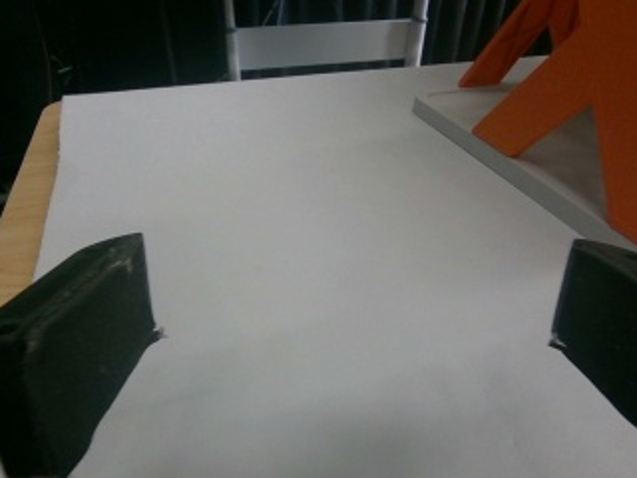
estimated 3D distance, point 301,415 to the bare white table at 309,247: 0.085 metres
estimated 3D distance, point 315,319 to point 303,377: 0.027 metres
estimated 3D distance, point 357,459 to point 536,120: 0.194 metres
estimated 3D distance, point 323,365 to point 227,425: 0.038 metres
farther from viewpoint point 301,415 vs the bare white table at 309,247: the bare white table at 309,247
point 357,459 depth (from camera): 0.126 metres
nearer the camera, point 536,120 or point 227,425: point 227,425
